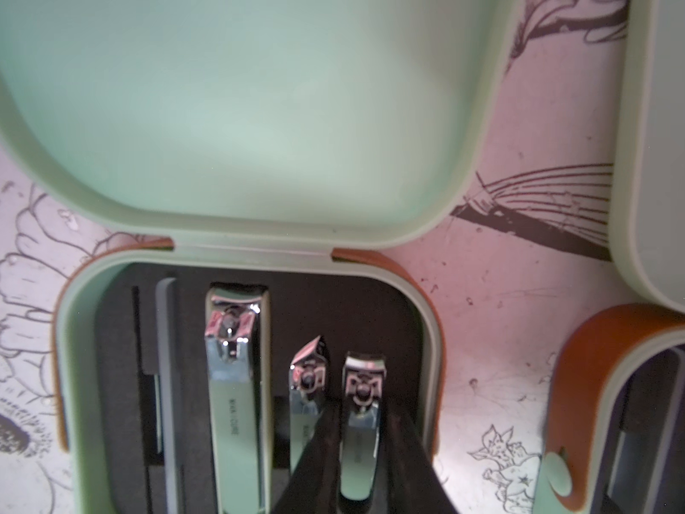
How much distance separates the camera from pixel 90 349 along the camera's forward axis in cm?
9.2

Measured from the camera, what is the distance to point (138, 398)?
3.75 inches

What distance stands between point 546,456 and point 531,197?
0.09 meters

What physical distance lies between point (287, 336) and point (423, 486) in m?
0.05

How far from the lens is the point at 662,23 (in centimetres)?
7.9

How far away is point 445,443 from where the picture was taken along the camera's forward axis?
109 millimetres

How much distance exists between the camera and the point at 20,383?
112 millimetres

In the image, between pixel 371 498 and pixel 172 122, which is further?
pixel 371 498

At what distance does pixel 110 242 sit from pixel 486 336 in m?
0.13

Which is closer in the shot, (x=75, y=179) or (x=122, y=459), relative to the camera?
(x=75, y=179)

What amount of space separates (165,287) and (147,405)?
0.04 m

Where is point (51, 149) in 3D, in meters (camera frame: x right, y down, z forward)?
(-0.069, -0.024, 0.073)

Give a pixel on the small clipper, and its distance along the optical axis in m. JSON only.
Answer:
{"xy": [361, 382], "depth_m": 0.088}

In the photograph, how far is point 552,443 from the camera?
3.90 inches

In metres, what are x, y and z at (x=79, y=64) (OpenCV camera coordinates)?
(-0.061, -0.042, 0.071)

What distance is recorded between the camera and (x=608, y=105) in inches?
3.31

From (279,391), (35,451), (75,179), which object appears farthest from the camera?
(35,451)

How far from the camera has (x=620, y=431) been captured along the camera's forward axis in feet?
0.29
